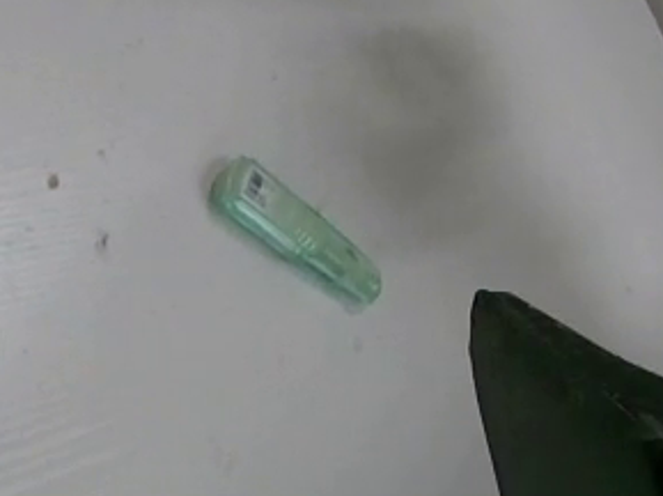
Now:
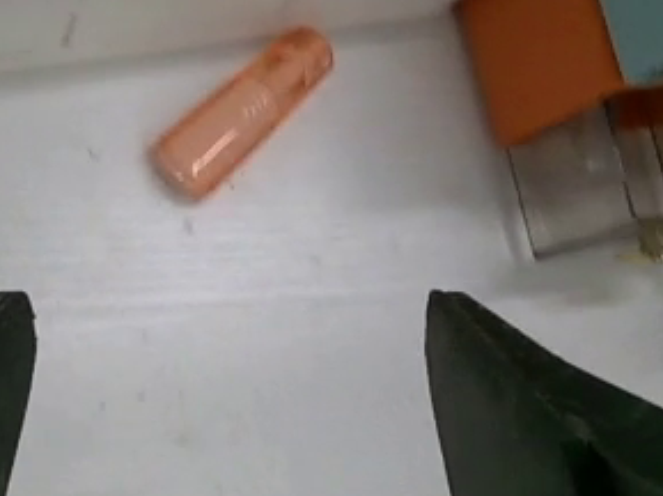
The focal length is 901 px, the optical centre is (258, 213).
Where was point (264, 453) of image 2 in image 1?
out of view
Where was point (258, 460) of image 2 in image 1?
out of view
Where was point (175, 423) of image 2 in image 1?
out of view
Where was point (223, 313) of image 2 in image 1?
out of view
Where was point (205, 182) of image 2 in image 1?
out of view
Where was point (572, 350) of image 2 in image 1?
[216, 7]
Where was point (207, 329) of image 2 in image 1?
out of view
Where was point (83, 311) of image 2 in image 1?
out of view
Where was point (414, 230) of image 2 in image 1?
out of view
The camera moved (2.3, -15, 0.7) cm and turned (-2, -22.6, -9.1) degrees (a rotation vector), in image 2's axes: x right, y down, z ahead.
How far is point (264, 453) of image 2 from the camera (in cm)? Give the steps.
Match in image 1: out of view, so can't triangulate
Depth ≈ 30.9 cm
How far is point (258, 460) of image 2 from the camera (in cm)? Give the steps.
Match in image 1: out of view, so can't triangulate
Depth ≈ 30.7 cm
